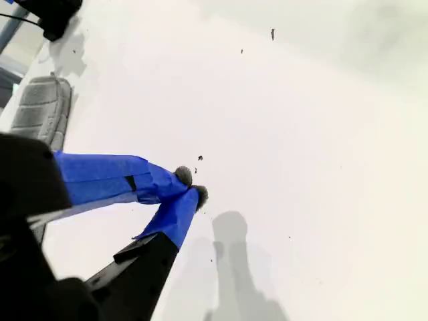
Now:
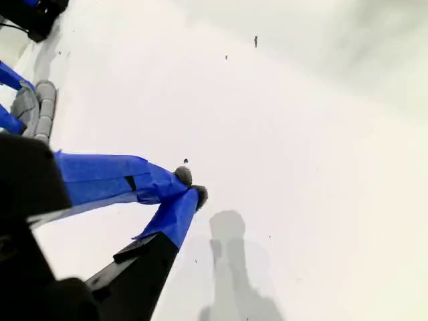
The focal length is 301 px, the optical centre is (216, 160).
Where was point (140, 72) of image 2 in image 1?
[150, 71]
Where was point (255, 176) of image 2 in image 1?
[261, 176]
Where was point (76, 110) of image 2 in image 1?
[88, 108]
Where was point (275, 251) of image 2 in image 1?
[279, 254]
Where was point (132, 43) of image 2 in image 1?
[143, 41]
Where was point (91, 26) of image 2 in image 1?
[105, 25]
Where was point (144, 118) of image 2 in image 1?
[152, 117]
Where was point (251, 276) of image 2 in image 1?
[255, 279]
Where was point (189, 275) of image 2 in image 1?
[193, 276]
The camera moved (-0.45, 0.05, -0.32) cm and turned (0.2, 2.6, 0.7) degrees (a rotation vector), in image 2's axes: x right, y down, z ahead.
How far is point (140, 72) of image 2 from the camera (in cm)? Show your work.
Match in image 1: (150, 71)
Lens distortion: small
Corrected for the turn = (150, 71) rotated by (-0.2, -2.6, -0.7) degrees = (135, 72)
Shift in x = 135 - 140 = -5 px, too small to triangulate
Estimated depth: about 28.2 cm
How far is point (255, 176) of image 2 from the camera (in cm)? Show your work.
Match in image 1: (261, 176)
Lens distortion: small
Corrected for the turn = (261, 176) rotated by (-0.2, -2.6, -0.7) degrees = (247, 176)
Shift in x = 247 - 255 = -8 px, too small to triangulate
Estimated depth: about 16.0 cm
